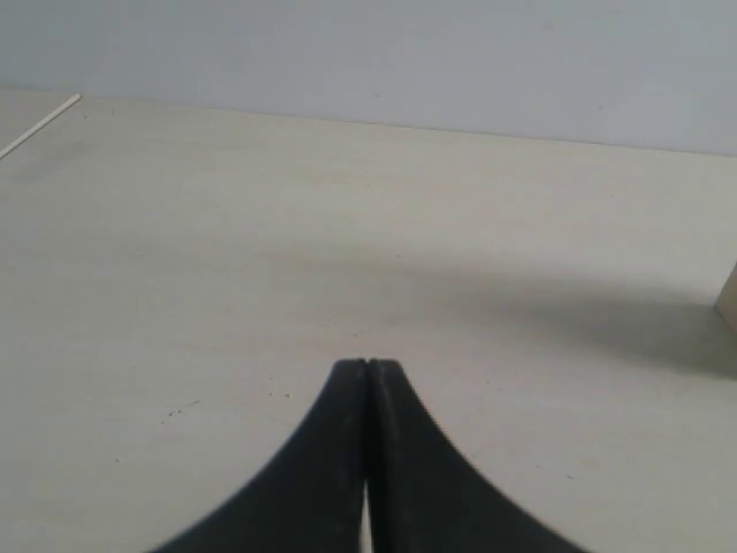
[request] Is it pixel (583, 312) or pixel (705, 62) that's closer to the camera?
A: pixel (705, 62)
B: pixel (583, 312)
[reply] B
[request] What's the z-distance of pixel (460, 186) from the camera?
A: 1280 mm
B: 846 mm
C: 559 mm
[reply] C
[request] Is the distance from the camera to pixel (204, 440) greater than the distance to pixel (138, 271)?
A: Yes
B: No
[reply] B
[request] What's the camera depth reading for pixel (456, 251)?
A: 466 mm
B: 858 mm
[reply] A
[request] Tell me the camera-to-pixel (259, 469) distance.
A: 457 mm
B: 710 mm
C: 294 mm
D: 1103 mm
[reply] C
